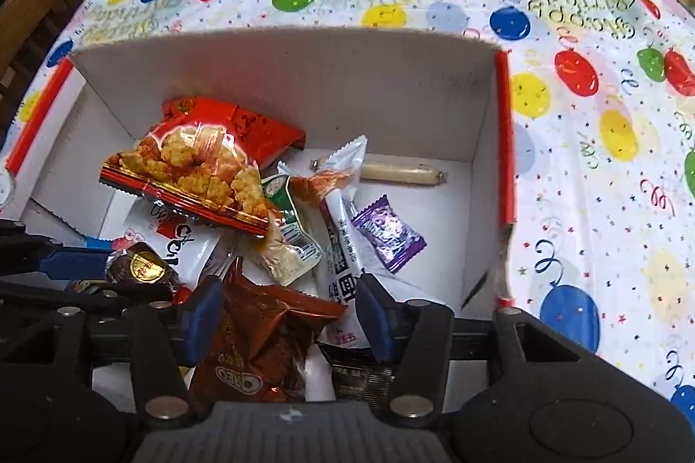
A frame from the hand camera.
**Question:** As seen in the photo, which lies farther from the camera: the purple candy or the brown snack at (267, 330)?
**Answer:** I'd go with the purple candy.

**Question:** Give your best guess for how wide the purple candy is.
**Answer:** My estimate is 2.4 cm.

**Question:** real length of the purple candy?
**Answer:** Around 4.2 cm, longest side.

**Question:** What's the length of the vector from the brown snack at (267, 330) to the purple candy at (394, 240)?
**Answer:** roughly 9.9 cm

